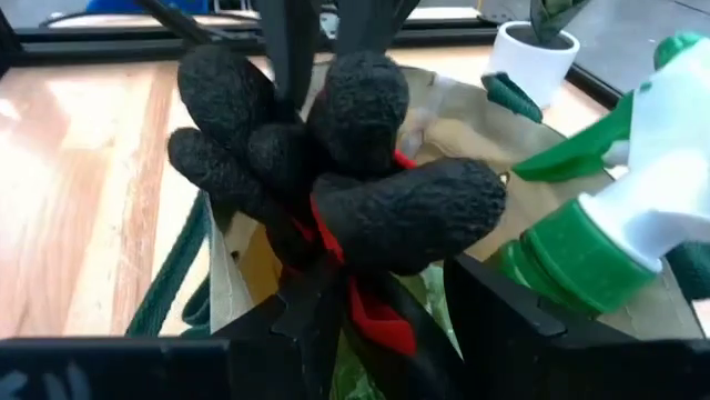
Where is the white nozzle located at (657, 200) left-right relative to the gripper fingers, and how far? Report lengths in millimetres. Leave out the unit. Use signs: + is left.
-76

